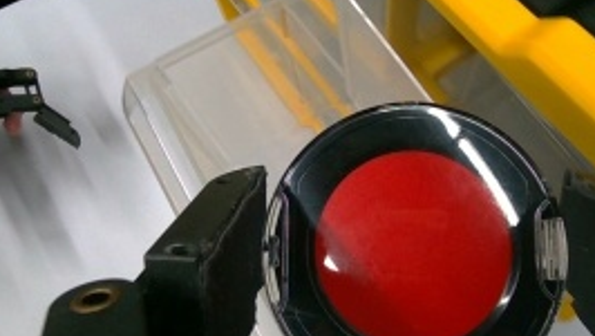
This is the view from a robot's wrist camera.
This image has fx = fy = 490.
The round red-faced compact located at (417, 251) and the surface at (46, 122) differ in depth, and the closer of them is the round red-faced compact located at (417, 251).
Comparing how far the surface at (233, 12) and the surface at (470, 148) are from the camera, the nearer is the surface at (470, 148).
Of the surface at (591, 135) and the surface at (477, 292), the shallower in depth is the surface at (477, 292).
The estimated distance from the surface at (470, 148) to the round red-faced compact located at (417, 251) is 21 mm.
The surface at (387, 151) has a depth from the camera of 86 mm.
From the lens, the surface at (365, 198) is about 85 mm away.
